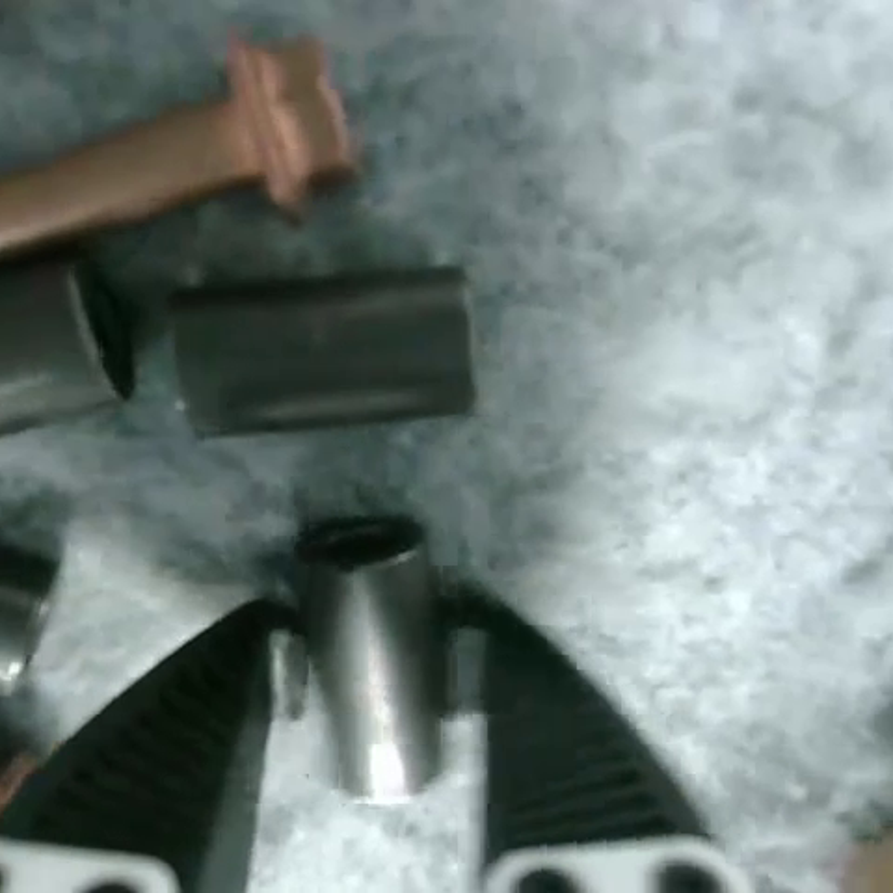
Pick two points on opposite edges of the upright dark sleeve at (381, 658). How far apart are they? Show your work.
Physical span ~ 1.8 cm
Endpoints: (314, 668), (447, 649)
Span in pixels = sqrt((447 - 314)**2 + (668 - 649)**2) = 134 px
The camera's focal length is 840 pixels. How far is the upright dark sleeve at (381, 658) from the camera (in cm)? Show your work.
Depth = focal length * physical span / span in pixels = 840 * 1.8 / 134 = 11.3 cm
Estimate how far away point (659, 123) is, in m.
0.105
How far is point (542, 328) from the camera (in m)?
0.111
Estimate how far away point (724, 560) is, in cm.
12.3
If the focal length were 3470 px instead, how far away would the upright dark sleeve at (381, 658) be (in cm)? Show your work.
Depth = focal length * physical span / span in pixels = 3470 * 1.8 / 134 = 46.6 cm
